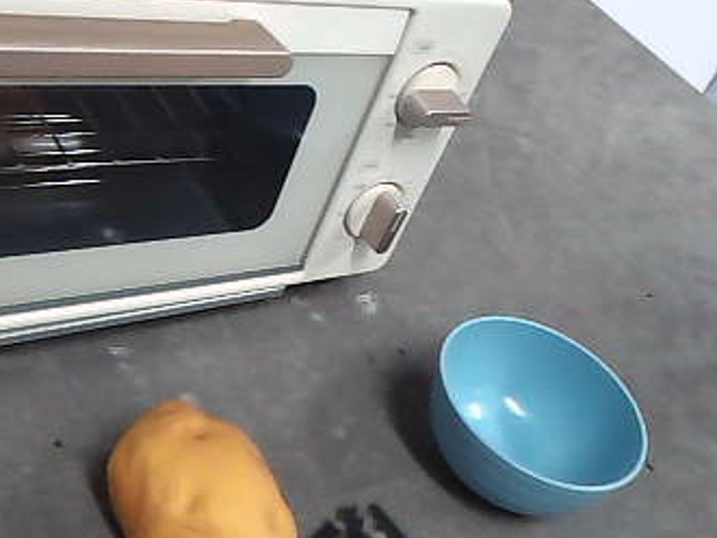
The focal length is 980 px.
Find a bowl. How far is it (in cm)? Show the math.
Location: (538, 415)
Opposite edges: (438, 373), (638, 473)
Span in the image = sqrt((638 - 438)^2 + (473 - 373)^2) = 224 px
True span: about 11.6 cm
Depth = focal length * true span / span in the image = 980 * 11.6 / 224 = 50.8 cm
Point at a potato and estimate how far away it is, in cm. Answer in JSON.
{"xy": [202, 497], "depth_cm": 39.6}
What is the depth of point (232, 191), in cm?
47.4
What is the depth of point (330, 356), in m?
0.56
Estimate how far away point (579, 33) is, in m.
1.06
